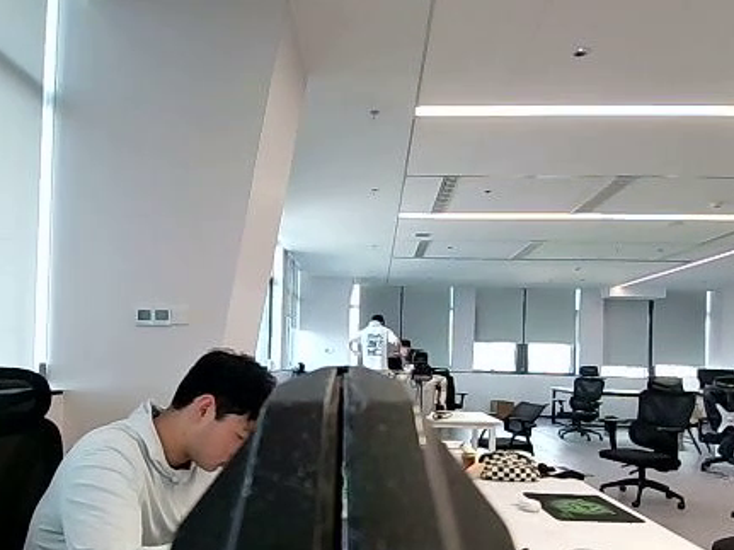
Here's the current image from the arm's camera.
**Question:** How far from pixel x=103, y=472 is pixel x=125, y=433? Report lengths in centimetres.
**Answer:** 13.4 centimetres

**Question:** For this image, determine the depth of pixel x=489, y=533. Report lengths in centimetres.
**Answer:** 5.8 centimetres

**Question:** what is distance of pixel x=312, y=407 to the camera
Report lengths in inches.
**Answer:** 2.9 inches

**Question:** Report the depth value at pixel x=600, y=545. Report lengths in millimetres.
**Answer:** 1176 millimetres

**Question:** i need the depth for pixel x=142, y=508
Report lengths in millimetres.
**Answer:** 984 millimetres

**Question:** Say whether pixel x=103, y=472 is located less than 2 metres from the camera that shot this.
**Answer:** yes

